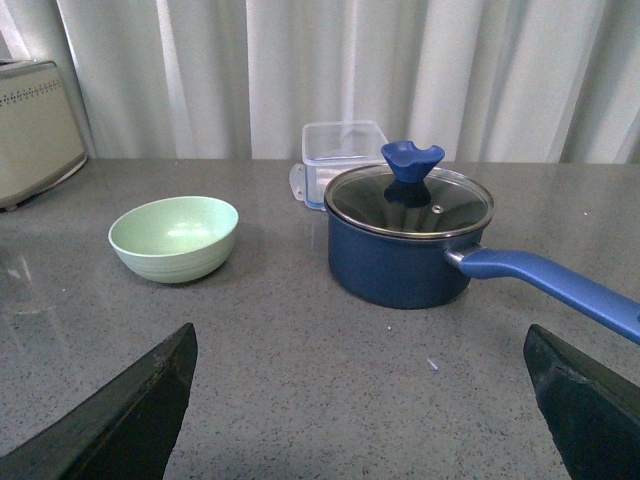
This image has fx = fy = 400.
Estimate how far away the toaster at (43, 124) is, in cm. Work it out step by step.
Physical size: about 21.3 cm
Edge pixels: (43, 61), (43, 190)
Apparent size = 190 - 61 = 129 px
Depth = focal length * physical size / apparent size = 400 * 21.3 / 129 = 66.0 cm
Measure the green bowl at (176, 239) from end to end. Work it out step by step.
Physical size: about 12.6 cm
Edge pixels: (109, 239), (234, 239)
Apparent size = 234 - 109 = 125 px
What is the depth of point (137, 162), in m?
0.754
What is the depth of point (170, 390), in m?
0.084
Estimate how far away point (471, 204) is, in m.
0.388
